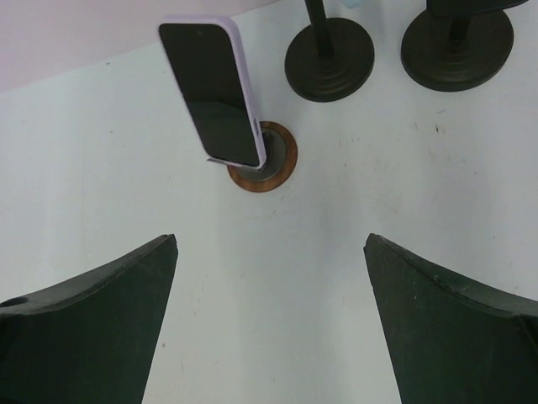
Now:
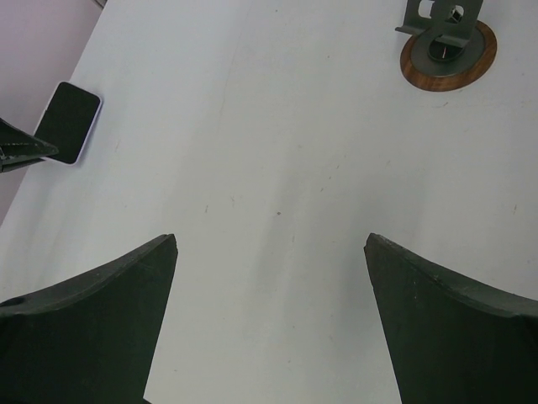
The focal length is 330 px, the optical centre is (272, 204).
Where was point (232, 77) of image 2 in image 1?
[84, 205]
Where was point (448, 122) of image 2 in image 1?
[278, 221]
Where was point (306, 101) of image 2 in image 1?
[158, 220]
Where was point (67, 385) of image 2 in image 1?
on the gripper
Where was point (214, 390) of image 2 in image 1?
out of view
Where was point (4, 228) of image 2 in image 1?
out of view
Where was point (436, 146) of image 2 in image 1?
[274, 245]
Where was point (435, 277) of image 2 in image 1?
on the gripper
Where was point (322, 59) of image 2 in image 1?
[161, 174]
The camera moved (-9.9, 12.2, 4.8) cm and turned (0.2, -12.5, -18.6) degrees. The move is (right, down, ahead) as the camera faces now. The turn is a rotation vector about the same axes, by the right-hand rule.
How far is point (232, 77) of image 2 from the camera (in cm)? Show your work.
Match in image 1: (84, 205)
Lens distortion: small
With the camera's turn undone = (84, 205) rotated by (-0.2, 12.5, 18.6) degrees = (177, 162)
Shift in y = 162 - 77 = 85 px
Pixels from centre = 162 - 204 = -42 px
Depth = (focal length * move down - pixels from centre * move ahead) / shift = (330 * 12.2 - (-42) * 4.8) / 85 = (4026 - (-201.6)) / 85 = 4227.6 / 85 = 49.7 cm
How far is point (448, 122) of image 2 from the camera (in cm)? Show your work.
Match in image 1: (278, 221)
Lens distortion: small
With the camera's turn undone = (278, 221) rotated by (-0.2, 12.5, 18.6) degrees = (344, 235)
Shift in y = 235 - 122 = 113 px
Pixels from centre = 235 - 204 = 31 px
Depth = (focal length * move down - pixels from centre * move ahead) / shift = (330 * 12.2 - 31 * 4.8) / 113 = (4026 - 148.8) / 113 = 3877.2 / 113 = 34.3 cm
